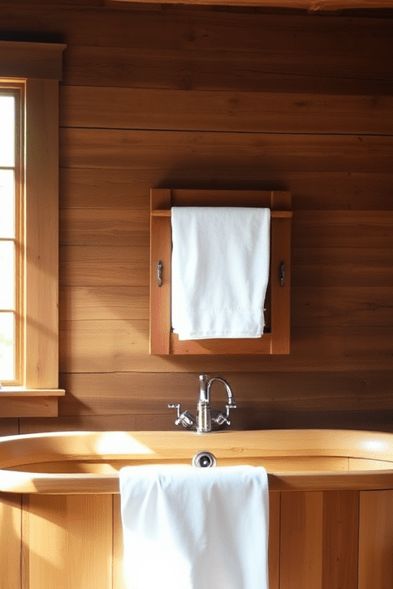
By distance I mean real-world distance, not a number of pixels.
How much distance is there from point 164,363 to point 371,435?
87 centimetres

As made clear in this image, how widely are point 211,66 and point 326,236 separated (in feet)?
2.73

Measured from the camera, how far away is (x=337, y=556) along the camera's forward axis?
291 centimetres

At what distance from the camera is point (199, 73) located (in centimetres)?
395

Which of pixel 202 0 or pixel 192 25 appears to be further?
pixel 192 25

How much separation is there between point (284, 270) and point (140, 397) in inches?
30.3

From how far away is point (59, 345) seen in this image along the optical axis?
3.90 meters

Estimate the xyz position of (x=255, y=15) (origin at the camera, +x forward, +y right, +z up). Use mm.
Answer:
(3977, 239, 1134)

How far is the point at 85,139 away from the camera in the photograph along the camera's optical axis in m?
3.89

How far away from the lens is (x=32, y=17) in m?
3.87

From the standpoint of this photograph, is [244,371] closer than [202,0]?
No

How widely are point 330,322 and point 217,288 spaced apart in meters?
0.53

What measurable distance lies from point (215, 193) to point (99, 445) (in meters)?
1.09

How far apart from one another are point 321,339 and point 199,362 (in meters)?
0.51

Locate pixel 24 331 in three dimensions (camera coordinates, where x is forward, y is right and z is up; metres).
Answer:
(3.87, -0.67, -0.14)

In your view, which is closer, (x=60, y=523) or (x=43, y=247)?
(x=60, y=523)

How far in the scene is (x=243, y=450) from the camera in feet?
12.3

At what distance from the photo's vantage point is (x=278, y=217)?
3926mm

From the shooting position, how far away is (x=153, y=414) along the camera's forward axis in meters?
3.96

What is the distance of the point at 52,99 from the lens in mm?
3846

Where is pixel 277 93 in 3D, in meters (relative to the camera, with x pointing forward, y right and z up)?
(4.00, 0.33, 0.82)
